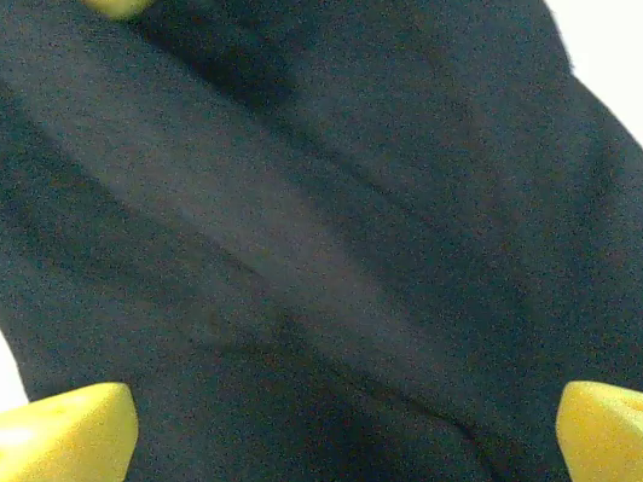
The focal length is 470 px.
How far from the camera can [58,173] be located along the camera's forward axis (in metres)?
0.20

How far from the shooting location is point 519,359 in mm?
172

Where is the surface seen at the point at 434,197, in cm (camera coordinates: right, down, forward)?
(4.7, -1.8, 19.6)

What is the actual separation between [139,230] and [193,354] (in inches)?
2.19

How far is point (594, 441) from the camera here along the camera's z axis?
3.17 inches

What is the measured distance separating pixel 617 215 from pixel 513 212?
1.89 inches

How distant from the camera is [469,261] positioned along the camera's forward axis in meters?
0.18

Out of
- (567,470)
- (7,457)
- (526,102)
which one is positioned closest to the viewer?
(7,457)

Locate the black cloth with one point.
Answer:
[349, 239]

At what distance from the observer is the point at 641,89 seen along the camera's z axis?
0.23 metres

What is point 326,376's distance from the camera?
0.17 meters

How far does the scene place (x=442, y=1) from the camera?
21.6cm

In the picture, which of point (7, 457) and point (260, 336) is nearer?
point (7, 457)

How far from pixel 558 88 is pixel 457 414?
0.14 meters

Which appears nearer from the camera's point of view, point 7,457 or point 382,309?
point 7,457

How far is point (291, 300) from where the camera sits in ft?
0.57

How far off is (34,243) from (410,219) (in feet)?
0.48

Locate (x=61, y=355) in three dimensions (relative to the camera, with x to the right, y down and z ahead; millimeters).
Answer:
(-93, 41, 171)
